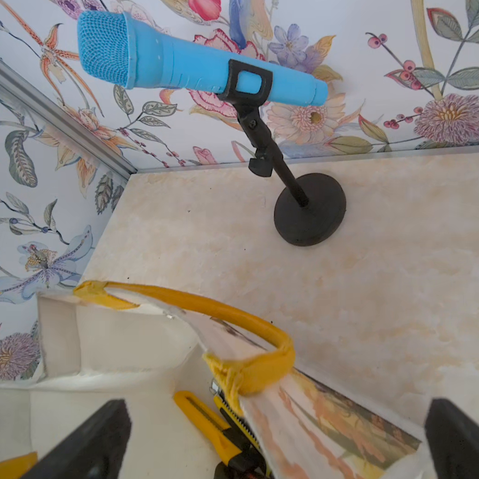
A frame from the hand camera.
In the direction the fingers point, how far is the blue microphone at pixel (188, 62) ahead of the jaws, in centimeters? 22.7 cm.
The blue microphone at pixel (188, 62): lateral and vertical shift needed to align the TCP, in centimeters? 7.5 cm to the left; 10.1 cm up.
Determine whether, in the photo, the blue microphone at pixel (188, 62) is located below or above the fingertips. Above.
